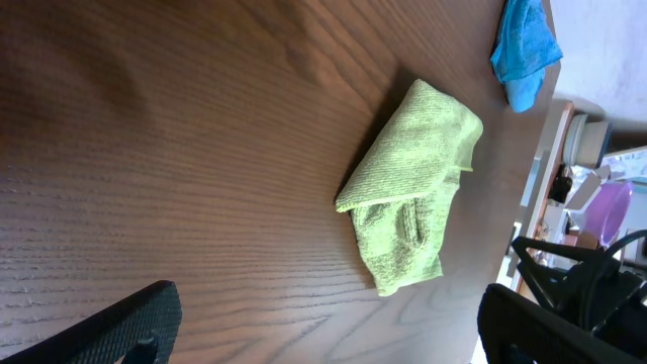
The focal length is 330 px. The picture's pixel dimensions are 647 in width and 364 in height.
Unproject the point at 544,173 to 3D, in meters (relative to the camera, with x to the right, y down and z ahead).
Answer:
(0.764, -0.033, 1.140)

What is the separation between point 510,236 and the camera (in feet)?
2.901

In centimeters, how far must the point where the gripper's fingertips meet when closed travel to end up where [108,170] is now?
10.9

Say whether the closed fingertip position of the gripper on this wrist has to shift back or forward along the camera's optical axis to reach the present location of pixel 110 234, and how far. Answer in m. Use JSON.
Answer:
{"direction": "forward", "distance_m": 0.051}

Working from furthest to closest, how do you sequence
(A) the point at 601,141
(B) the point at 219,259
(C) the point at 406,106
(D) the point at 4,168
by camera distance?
1. (A) the point at 601,141
2. (C) the point at 406,106
3. (B) the point at 219,259
4. (D) the point at 4,168

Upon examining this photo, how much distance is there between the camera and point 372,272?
0.324 meters

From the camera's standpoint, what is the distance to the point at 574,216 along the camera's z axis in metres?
1.475

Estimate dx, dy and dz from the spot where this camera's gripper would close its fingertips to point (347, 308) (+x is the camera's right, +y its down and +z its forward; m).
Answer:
(0.022, 0.090, 0.225)

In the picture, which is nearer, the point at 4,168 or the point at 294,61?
the point at 4,168

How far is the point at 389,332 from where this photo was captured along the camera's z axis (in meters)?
0.417

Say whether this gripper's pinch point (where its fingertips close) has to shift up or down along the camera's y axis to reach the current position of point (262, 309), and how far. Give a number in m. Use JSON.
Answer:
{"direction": "down", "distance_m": 0.056}

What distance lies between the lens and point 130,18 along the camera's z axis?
132 millimetres

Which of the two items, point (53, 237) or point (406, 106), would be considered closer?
point (53, 237)

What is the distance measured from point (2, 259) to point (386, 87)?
0.845 ft

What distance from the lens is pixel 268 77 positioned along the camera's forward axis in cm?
18.8

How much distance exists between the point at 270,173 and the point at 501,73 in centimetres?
39.9

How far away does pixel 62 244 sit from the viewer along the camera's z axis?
0.133 metres

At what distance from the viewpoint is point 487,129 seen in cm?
51.2

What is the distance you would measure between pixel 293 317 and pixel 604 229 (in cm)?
171.0

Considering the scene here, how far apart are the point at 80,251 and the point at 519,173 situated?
855 millimetres

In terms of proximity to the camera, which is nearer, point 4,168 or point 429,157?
point 4,168

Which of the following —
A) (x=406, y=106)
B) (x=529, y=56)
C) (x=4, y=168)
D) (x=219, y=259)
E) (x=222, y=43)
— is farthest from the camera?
(x=529, y=56)

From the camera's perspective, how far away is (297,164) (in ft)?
0.731

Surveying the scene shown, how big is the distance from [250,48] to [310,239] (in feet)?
0.466

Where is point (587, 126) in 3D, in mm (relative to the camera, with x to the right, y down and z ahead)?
(968, -206, 1201)

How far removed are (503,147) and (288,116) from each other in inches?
21.30

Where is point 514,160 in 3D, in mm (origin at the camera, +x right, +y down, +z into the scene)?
(406, -48, 705)
